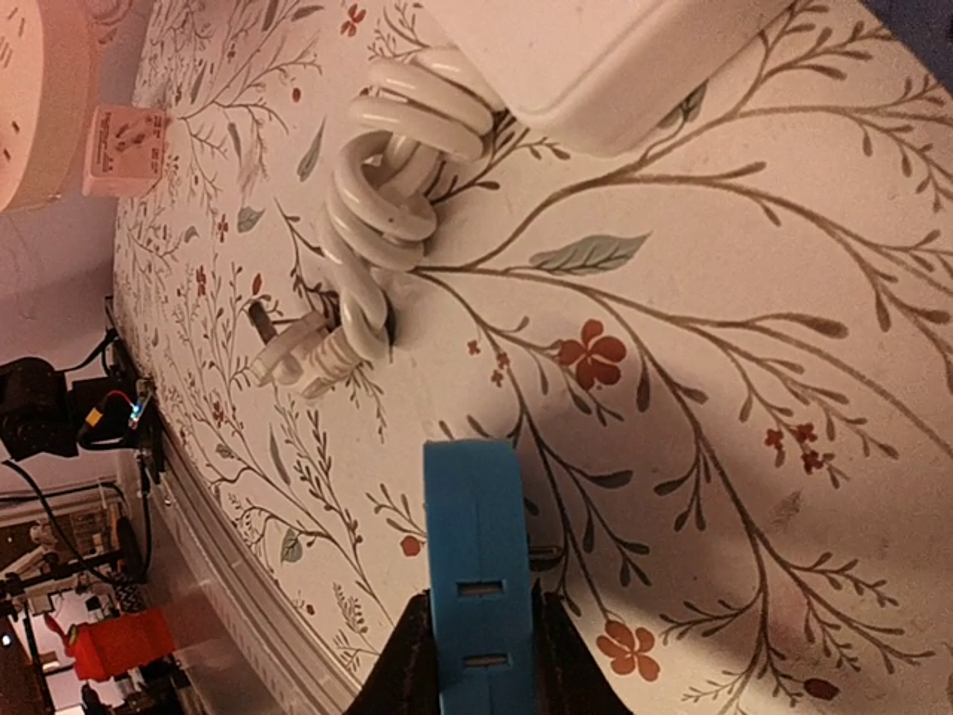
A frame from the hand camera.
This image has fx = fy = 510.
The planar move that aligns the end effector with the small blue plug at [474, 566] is 0.2 cm left and 2.3 cm up.
